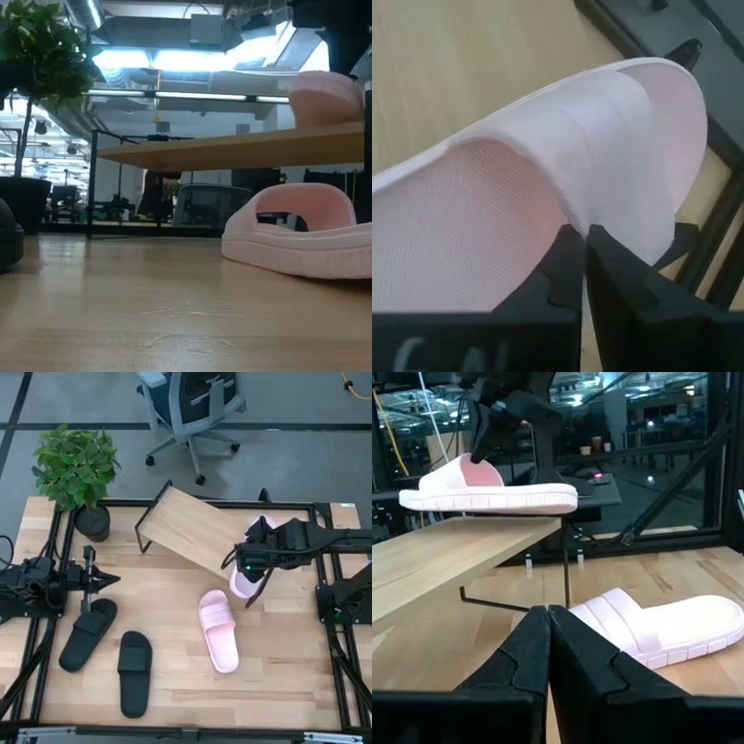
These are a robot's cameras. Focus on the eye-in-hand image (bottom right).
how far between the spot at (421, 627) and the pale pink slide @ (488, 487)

approx. 9.7 in

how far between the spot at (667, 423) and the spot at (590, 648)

approx. 121.9 in

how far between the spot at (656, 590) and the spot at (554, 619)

approx. 20.9 in

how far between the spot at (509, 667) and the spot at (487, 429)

approx. 16.5 in

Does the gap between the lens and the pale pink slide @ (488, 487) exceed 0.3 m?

yes

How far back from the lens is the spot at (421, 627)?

approx. 20.9 in

